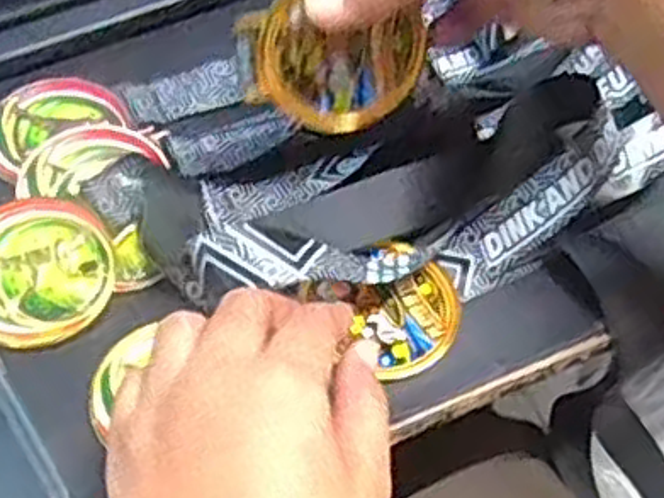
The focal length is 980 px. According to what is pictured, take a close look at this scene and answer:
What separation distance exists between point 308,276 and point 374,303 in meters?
0.044

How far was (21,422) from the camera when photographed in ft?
1.117

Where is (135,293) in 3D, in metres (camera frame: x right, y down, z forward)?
(-0.080, 0.018, 0.397)

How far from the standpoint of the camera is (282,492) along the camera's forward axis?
10.63 inches

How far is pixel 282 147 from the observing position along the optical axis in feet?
1.419

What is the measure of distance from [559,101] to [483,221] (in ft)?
0.205

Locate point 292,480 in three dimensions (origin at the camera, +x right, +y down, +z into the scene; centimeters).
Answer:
(-1.1, 6.5, 27.1)

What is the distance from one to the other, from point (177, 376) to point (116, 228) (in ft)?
0.386

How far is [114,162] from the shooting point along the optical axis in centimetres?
41.4

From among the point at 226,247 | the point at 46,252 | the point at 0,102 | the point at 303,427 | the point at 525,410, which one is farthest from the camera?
the point at 525,410

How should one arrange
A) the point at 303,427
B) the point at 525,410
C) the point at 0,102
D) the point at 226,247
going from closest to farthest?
the point at 303,427, the point at 226,247, the point at 0,102, the point at 525,410

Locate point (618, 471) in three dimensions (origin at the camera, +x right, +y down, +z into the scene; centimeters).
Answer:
(16.0, 12.4, 53.8)

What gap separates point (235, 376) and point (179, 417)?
0.020 metres

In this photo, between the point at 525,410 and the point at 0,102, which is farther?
the point at 525,410

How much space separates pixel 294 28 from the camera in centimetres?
36.1

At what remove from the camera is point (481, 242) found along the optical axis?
40.2cm

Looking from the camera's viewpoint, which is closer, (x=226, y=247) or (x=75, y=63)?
(x=226, y=247)

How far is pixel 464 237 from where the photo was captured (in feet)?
1.328

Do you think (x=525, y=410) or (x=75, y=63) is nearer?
(x=75, y=63)

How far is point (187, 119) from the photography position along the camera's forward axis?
1.443ft

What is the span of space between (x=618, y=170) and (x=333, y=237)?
12.2 centimetres

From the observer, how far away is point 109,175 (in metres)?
0.408

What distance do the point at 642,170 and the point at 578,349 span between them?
0.084 metres
